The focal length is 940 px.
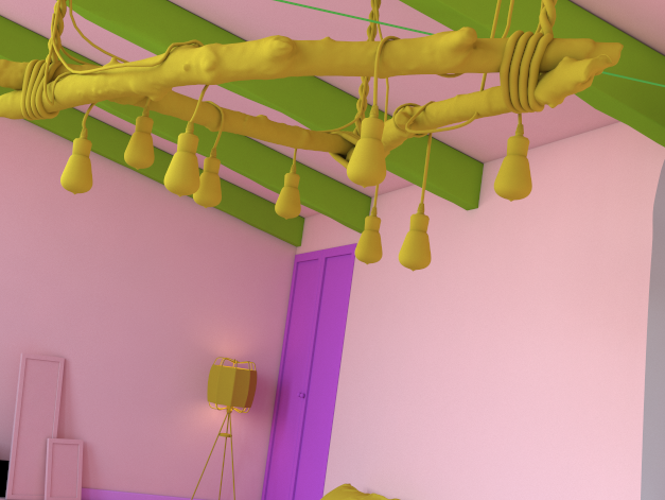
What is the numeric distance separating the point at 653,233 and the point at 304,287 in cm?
548

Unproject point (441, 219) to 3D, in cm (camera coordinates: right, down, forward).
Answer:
(72, -20, 630)

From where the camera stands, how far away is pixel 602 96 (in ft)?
12.5

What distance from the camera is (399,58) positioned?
8.08ft

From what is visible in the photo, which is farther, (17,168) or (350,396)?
(17,168)

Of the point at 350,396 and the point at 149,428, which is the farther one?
the point at 149,428

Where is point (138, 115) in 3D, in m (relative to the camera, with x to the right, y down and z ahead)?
(-1.46, -1.01, 7.00)

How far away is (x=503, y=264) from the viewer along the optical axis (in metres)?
5.44

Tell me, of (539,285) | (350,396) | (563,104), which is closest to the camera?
(563,104)

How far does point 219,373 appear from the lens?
852cm

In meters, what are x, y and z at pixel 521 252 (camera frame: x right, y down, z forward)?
(1.03, 0.01, 5.27)

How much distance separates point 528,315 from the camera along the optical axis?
509 cm

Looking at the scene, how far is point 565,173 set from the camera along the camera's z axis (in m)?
4.99

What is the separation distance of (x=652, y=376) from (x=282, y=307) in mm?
5885

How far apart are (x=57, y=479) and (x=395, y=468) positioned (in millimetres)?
3485

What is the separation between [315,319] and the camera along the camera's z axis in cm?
839

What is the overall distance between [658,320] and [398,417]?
3042mm

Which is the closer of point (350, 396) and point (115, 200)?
point (350, 396)

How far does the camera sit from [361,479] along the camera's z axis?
684 cm

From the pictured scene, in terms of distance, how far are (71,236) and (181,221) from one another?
1.05 meters

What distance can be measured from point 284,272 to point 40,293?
7.72 ft

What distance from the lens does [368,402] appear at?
6943mm

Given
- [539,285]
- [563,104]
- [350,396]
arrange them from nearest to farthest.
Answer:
1. [563,104]
2. [539,285]
3. [350,396]
